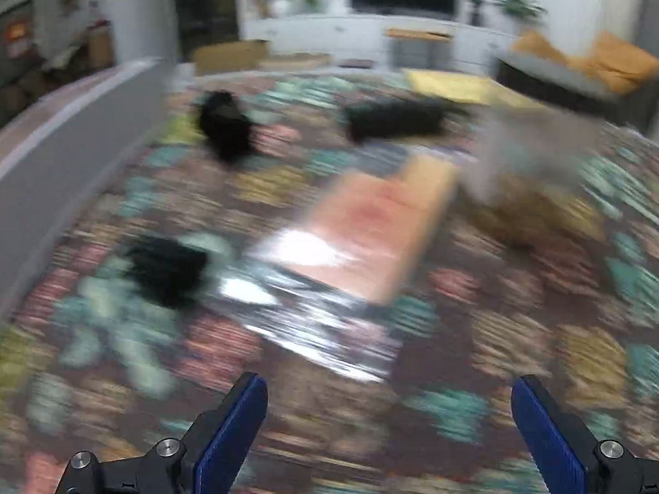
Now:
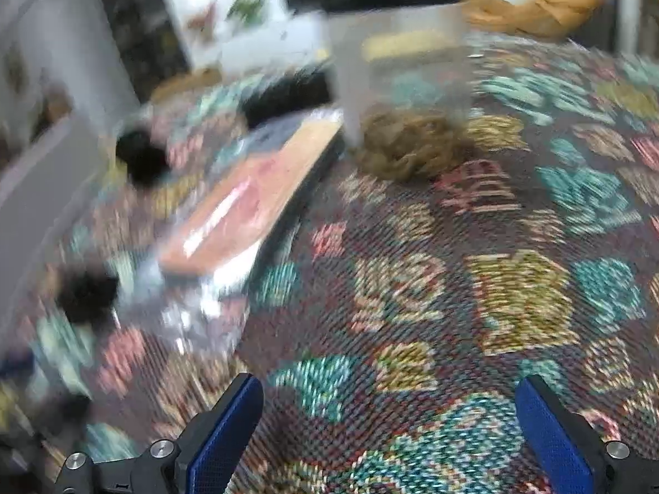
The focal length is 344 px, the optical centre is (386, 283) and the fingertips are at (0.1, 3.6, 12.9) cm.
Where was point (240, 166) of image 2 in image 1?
[351, 179]
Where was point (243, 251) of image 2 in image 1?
[378, 274]
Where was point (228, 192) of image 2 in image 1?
[349, 206]
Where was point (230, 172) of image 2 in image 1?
[340, 182]
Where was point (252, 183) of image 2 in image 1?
[376, 206]
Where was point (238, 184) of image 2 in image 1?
[359, 201]
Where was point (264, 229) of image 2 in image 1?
[400, 259]
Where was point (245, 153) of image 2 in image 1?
[353, 166]
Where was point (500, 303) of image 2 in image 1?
[579, 367]
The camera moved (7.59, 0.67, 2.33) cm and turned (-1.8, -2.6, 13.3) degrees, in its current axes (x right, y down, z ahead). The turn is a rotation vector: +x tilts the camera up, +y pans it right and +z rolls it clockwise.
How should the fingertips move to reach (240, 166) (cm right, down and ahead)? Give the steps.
Same point in image 1: (351, 179)
Lens distortion: too large to triangulate
Estimated depth ≈ 22.0 cm
Right of the camera ≈ -10.4 cm
Down from the camera ≈ -8.4 cm
Offset = (right, down, depth) − fingertips = (-10.4, -8.4, 22.0) − (0.1, 3.6, 12.9) = (-10.5, -12.0, 9.1) cm
Is that point where the fingertips would close? no
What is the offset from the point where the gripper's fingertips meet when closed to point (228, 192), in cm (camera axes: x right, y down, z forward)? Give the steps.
Same point in image 1: (349, 206)
Lens distortion: too large to triangulate
Estimated depth ≈ 20.0 cm
Right of the camera ≈ -10.2 cm
Down from the camera ≈ -5.9 cm
Offset = (right, down, depth) − fingertips = (-10.2, -5.9, 20.0) − (0.1, 3.6, 12.9) = (-10.3, -9.5, 7.1) cm
Is that point where the fingertips would close? no
